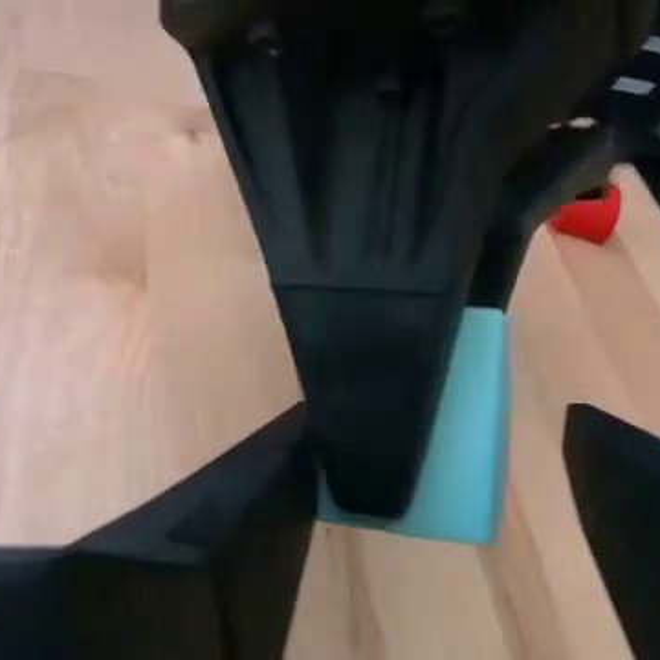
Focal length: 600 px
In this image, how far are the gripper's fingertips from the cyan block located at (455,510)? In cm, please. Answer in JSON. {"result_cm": 1.8}
